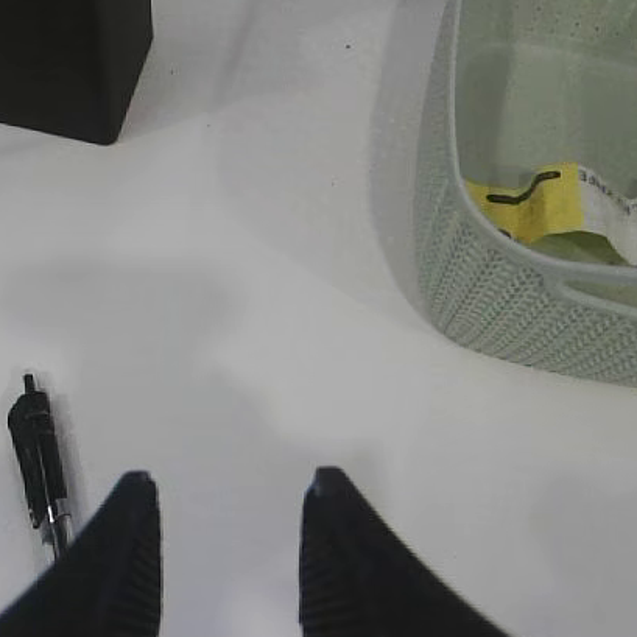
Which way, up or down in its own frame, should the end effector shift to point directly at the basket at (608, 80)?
up
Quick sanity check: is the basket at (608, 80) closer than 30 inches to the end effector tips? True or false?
true
